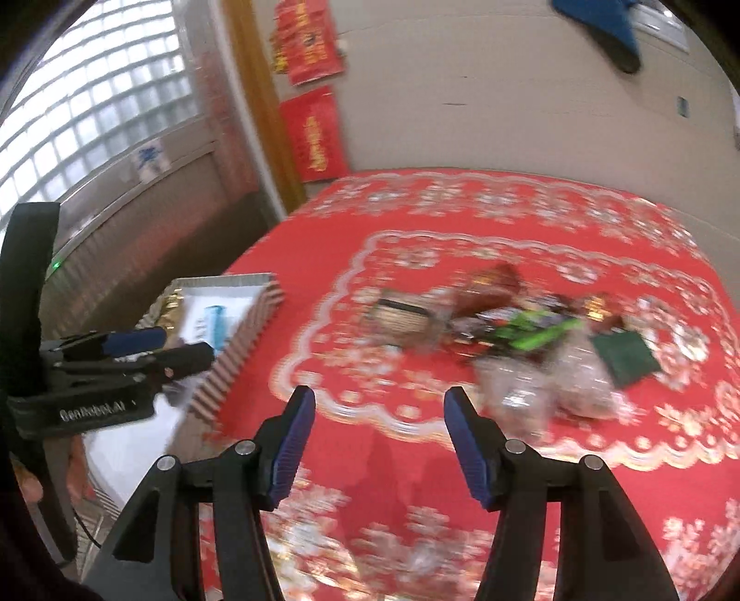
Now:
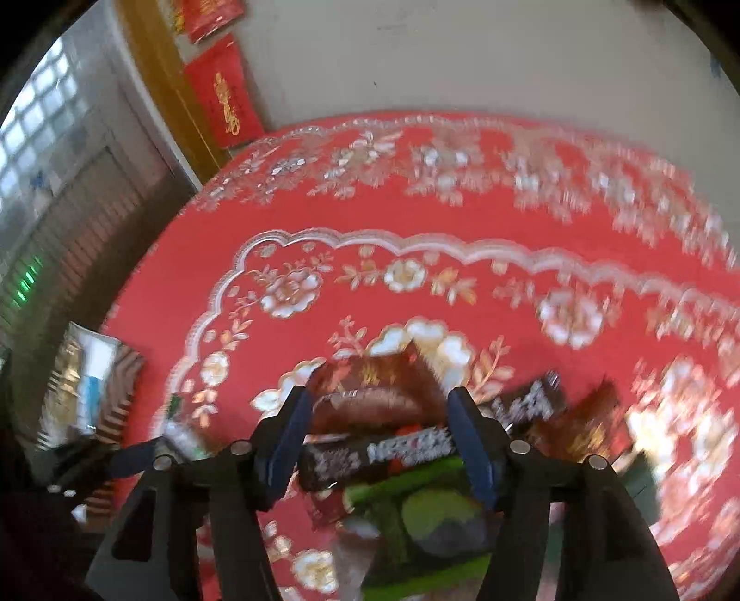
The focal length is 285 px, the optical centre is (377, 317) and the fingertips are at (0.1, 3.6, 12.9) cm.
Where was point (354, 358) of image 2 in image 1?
[465, 285]
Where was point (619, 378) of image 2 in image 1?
[610, 299]
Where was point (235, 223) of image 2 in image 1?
[352, 225]
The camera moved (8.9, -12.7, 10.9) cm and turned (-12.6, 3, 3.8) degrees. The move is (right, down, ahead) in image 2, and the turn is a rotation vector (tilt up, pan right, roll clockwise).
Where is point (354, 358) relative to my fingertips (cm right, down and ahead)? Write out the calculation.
Same point in image 1: (465, 285)
Lens distortion: small
Corrected for the turn = (465, 285) rotated by (12.6, -3, -3.8) degrees = (449, 214)
Shift in y = 214 − 358 = -144 px
Pixels from centre = 214 − 317 = -103 px
Depth = (focal length × move down − pixels from centre × move ahead) ÷ shift = (285 × (-12.7) − (-103) × 10.9) ÷ (-144) = (-3619.5 − (-1122.7)) ÷ (-144) = -2496.8 ÷ (-144) = 17.3 cm
Right of the camera = (x − centre x) × depth ÷ focal length = (354 − 377) × 17.3 ÷ 285 = -1.4 cm
Down from the camera = (y − centre y) × depth ÷ focal length = (358 − 317) × 17.3 ÷ 285 = 2.5 cm
From the fingertips = (right, down, depth) − fingertips = (-1.4, 2.5, 17.3) − (0.1, 3.6, 12.9) = (-1.5, -1.1, 4.4) cm
Would closing now pinch that exact spot? no
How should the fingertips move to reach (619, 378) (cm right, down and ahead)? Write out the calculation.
Same point in image 1: (610, 299)
Lens distortion: too large to triangulate
Estimated depth ≈ 12.6 cm
Right of the camera ≈ 15.0 cm
Down from the camera ≈ 3.8 cm
From the fingertips = (right, down, depth) − fingertips = (15.0, 3.8, 12.6) − (0.1, 3.6, 12.9) = (14.9, 0.2, -0.3) cm
Would closing now pinch that exact spot? no
